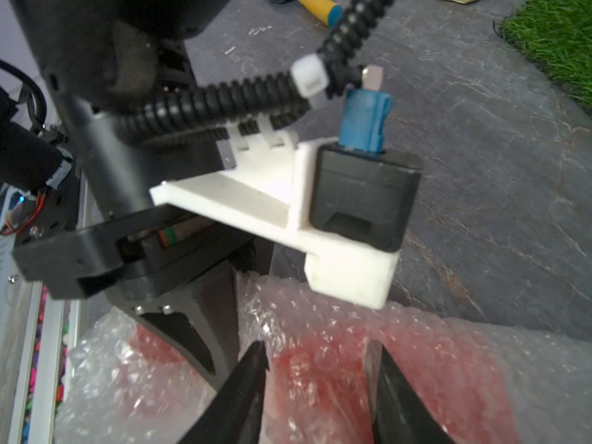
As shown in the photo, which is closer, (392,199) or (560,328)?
(392,199)

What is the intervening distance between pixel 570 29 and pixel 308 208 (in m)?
0.313

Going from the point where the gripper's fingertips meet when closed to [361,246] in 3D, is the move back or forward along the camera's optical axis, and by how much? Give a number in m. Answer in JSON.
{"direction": "back", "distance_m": 0.021}

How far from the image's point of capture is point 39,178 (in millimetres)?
319

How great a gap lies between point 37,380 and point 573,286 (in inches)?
16.66

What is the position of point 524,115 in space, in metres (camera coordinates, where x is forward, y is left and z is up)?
(0.203, -0.202, 0.087)

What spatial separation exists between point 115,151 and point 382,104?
9.3 centimetres

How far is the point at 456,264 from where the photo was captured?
0.570ft

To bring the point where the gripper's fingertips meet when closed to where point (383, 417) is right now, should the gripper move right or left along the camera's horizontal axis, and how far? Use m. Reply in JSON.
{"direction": "right", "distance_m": 0.019}

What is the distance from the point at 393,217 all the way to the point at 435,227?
0.145m

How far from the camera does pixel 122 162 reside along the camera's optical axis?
0.311 ft

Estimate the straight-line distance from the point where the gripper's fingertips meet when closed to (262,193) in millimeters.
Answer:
62

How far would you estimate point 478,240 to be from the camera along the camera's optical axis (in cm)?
17.5

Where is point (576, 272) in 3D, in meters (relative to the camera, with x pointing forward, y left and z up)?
(0.151, -0.184, -0.031)

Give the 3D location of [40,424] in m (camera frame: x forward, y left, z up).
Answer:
(0.220, 0.206, -0.152)

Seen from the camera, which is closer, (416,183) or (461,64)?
(416,183)

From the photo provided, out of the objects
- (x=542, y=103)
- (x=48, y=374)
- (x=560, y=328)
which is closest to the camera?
(x=560, y=328)

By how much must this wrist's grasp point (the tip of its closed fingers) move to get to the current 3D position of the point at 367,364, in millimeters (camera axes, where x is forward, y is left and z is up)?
(10, -24, -8)

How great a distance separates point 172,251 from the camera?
9.6 centimetres

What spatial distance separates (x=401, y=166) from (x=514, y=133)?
0.217 metres

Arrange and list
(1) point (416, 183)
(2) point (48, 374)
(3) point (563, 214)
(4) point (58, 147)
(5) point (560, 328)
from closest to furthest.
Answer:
(1) point (416, 183)
(5) point (560, 328)
(3) point (563, 214)
(2) point (48, 374)
(4) point (58, 147)

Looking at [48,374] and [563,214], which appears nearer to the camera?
[563,214]

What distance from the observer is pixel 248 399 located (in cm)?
7.5

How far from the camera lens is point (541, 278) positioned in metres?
0.155

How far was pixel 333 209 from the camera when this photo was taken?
0.076 m

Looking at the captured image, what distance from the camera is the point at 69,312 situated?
0.268 metres

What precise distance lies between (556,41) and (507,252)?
199 millimetres
